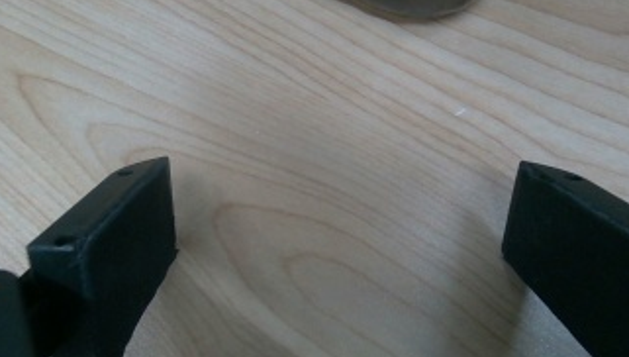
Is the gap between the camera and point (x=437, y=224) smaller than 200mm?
Yes.

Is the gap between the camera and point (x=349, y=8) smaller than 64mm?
No.

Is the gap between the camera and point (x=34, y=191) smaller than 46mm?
No.

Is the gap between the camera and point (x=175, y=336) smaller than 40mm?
No.

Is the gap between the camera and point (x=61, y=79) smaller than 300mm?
Yes.

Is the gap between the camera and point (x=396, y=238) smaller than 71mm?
No.

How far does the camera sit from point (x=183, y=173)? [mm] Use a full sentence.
Point (x=183, y=173) appears at a camera distance of 109mm.

